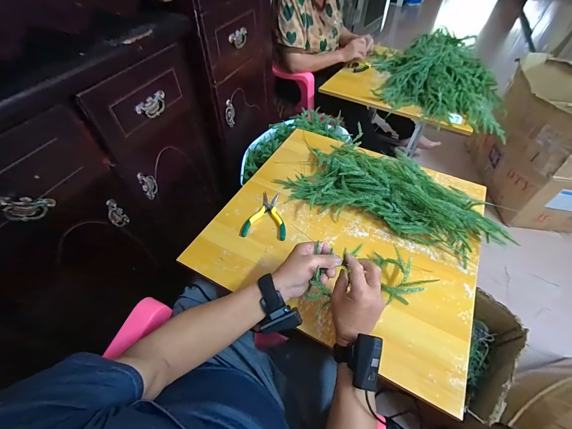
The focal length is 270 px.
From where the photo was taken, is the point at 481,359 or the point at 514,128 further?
the point at 514,128

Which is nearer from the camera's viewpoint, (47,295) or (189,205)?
(47,295)

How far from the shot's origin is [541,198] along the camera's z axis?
110.2cm

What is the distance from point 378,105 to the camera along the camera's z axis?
1.02 meters

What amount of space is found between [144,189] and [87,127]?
214 mm

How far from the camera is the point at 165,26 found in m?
0.59

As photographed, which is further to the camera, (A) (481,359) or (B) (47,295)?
(A) (481,359)

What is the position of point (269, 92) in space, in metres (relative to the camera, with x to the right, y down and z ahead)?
(-0.064, -0.488, 1.062)

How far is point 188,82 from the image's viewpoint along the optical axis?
2.334 feet

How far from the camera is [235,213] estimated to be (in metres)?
0.68

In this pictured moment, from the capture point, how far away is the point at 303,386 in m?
0.52

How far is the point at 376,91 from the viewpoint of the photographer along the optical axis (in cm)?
103.8

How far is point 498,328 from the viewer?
28.94 inches

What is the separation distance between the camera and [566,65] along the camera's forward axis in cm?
127.5

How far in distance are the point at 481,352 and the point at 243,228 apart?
0.71 metres

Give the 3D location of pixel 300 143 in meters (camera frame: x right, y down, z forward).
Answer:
(0.049, -0.236, 0.883)

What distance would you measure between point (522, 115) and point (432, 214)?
91.5 centimetres

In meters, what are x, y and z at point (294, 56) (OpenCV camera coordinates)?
(0.034, -0.650, 1.093)

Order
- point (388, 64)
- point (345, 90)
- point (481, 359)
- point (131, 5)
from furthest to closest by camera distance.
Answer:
point (388, 64)
point (345, 90)
point (481, 359)
point (131, 5)

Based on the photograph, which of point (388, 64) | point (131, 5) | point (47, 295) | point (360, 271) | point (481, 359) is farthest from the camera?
point (388, 64)

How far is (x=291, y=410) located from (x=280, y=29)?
126.1 centimetres

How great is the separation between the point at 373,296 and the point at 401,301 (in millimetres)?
158

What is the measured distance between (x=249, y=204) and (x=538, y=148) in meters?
1.18
